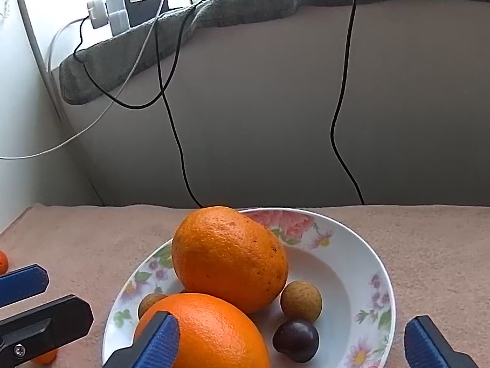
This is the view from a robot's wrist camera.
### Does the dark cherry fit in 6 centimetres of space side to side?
Yes.

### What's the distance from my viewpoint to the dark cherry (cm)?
17.1 centimetres.

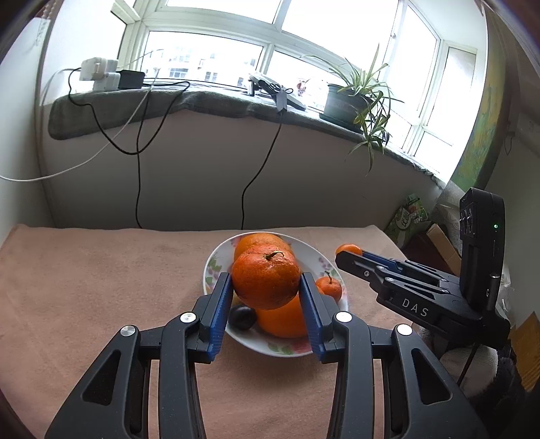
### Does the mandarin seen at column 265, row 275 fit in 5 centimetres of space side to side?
Yes.

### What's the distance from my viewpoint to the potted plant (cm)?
42.0 centimetres.

